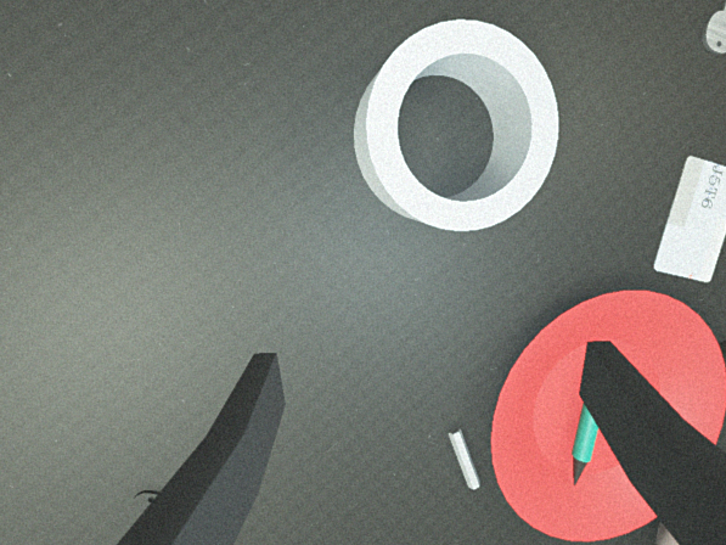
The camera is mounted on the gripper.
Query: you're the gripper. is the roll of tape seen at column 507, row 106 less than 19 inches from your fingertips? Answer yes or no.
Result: yes
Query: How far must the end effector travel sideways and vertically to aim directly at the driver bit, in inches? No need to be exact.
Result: The offset is 2 inches right and 7 inches down.
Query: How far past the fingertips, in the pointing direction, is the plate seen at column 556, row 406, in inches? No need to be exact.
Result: 6 inches.
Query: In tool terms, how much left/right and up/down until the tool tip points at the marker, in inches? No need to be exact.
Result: You'd go 5 inches right and 7 inches down.
